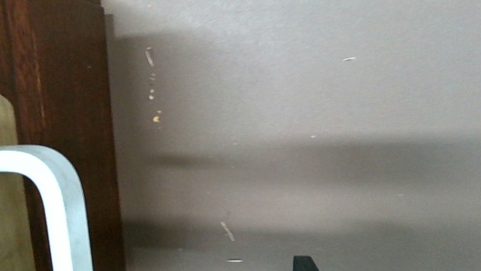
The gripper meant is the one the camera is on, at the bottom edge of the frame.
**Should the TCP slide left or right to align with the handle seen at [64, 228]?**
Left.

